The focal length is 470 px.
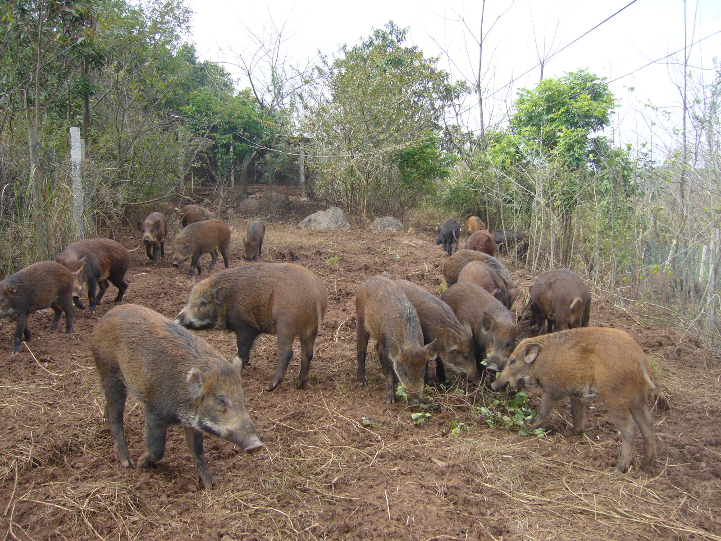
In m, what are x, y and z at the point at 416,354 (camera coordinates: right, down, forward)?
(0.50, 0.74, 4.23)

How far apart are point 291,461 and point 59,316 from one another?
4389 millimetres

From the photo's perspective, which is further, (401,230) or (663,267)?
(401,230)

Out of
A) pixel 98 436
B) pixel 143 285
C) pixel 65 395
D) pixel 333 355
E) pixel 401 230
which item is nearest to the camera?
pixel 98 436

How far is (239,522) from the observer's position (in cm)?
275

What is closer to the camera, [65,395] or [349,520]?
[349,520]

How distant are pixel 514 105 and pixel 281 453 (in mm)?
13476

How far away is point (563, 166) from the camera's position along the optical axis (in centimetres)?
1126

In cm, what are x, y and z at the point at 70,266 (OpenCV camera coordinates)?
(-404, -5, 662)

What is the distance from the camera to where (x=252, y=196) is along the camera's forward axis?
20609 millimetres

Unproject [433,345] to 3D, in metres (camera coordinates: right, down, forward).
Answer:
(0.69, 0.71, 4.49)

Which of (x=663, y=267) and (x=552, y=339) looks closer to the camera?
(x=552, y=339)

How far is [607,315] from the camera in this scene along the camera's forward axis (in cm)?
756

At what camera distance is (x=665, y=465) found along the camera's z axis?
11.7ft

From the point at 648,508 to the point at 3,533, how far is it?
3840 millimetres

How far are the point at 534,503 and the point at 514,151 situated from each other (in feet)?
32.9

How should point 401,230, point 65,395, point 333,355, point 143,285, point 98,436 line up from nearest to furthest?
point 98,436 → point 65,395 → point 333,355 → point 143,285 → point 401,230

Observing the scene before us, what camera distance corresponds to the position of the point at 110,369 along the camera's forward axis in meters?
3.34

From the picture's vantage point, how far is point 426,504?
2.97 meters

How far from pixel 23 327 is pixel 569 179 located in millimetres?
9886

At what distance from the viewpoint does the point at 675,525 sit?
114 inches

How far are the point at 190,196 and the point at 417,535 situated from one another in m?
17.9

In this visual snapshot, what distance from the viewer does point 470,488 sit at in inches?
125
